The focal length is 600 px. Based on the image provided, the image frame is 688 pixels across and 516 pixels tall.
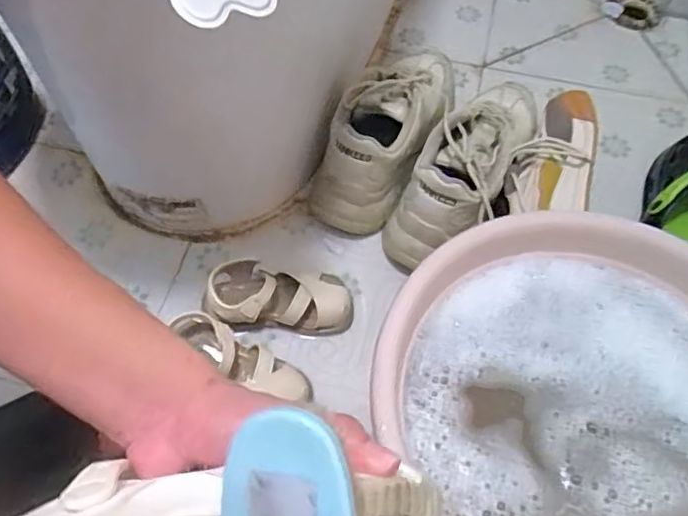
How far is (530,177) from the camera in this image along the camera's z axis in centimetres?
66.8

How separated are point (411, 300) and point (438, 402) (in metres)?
0.09

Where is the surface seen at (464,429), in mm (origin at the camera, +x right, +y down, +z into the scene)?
(99, 141, 489)

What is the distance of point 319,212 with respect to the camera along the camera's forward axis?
69.3 cm

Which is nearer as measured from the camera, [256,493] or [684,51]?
[256,493]

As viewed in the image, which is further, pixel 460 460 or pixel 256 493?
pixel 460 460

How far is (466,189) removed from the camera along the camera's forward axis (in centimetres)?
60.7

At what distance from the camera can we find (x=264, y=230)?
711 millimetres

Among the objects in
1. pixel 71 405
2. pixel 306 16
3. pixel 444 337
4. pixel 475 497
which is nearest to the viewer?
pixel 71 405

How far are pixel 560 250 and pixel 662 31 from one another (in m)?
0.57

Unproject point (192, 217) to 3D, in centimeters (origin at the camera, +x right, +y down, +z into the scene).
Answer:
(-17.0, -4.5, 66.7)

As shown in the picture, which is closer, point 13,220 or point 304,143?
point 13,220

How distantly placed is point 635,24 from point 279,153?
62.5 cm

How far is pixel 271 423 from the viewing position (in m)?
0.21

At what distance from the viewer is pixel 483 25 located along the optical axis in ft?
3.02

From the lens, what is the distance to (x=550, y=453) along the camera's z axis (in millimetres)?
479

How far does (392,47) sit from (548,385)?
0.59 metres

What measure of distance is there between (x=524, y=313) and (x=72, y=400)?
0.38 metres

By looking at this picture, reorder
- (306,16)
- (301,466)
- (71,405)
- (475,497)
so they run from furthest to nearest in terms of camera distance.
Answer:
(306,16) → (475,497) → (71,405) → (301,466)

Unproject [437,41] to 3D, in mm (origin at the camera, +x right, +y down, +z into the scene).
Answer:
(139, -323, 890)

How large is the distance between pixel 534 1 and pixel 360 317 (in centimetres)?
62.2

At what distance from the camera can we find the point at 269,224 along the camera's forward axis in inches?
28.19

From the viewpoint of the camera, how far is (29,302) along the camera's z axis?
12.05 inches
